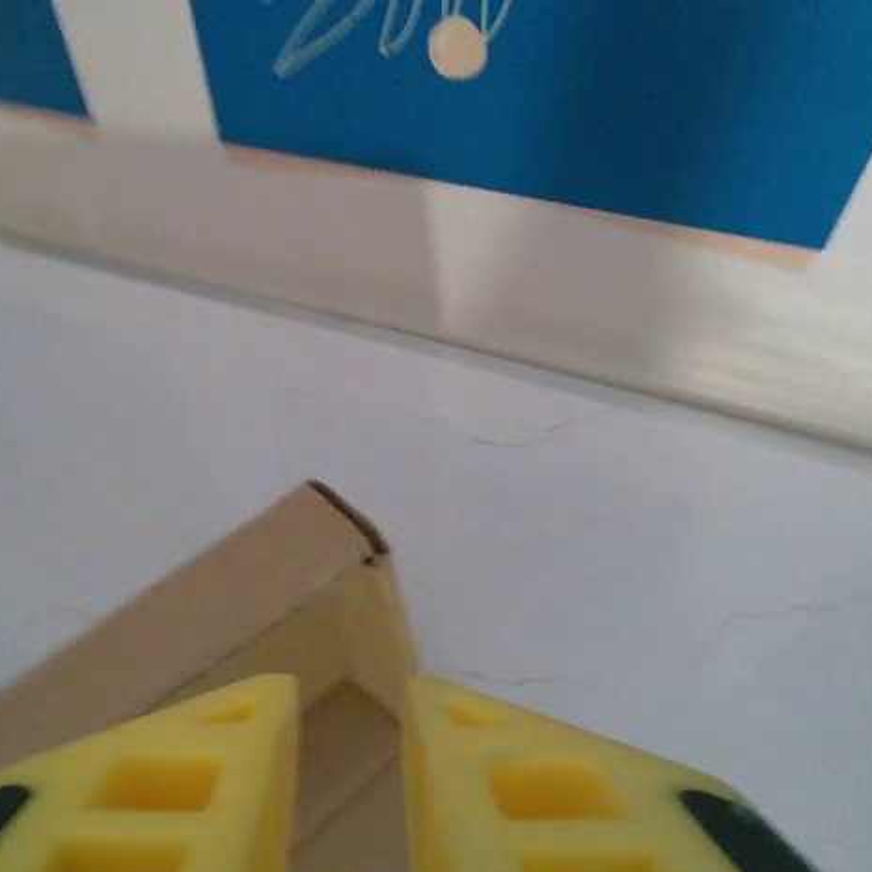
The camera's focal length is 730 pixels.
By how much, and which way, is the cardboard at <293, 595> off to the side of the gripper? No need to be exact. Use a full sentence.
The side-to-side move that centers the gripper on the cardboard at <293, 595> is 2 cm to the left.
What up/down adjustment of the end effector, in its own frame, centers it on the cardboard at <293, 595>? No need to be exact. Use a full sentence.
For the arm to point straight at the cardboard at <293, 595>, its up/down shift in gripper coordinates is 10 cm down.
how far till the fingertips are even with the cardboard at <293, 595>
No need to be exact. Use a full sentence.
The forward distance from the fingertips along the approach axis to the cardboard at <293, 595> is 15 cm.
